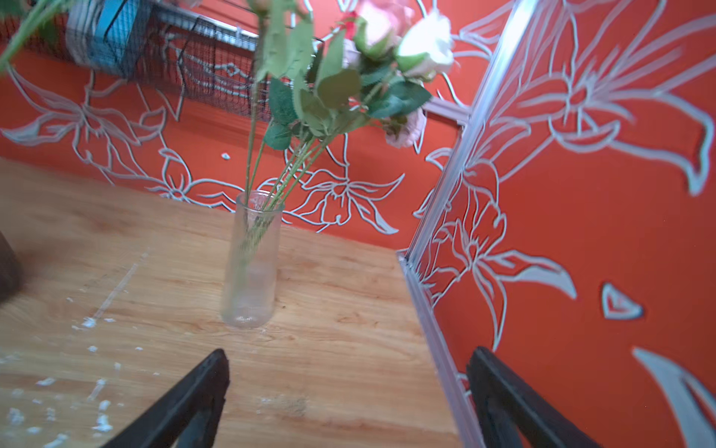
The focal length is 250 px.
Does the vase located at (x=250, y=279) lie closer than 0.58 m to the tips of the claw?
Yes.
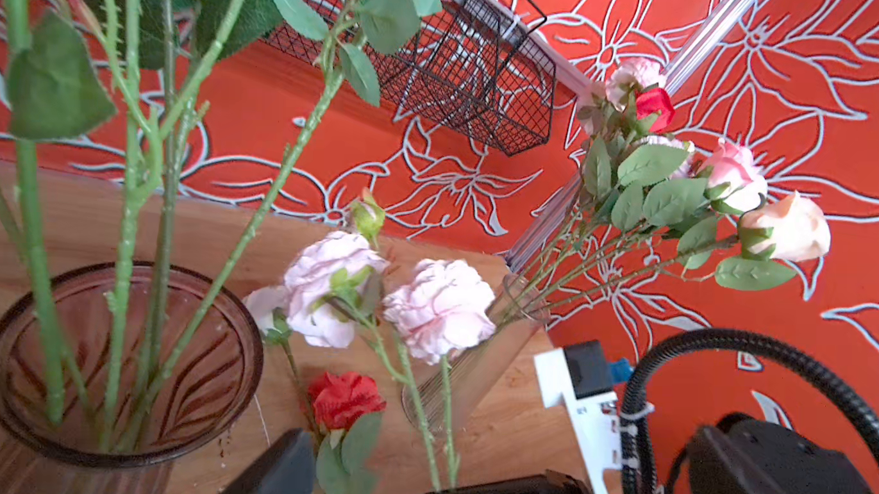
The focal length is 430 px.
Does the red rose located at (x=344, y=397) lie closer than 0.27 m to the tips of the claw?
No.
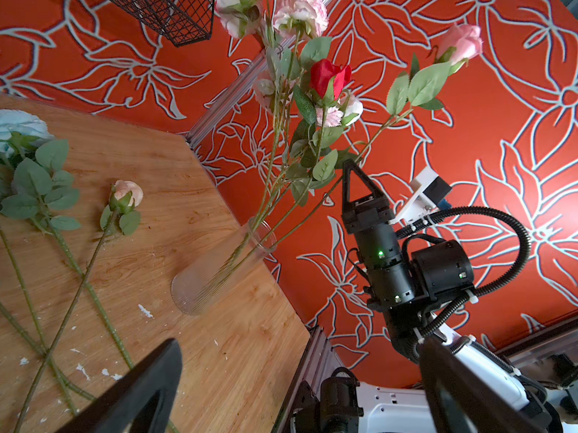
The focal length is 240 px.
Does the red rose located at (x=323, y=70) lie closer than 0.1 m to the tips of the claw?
No.
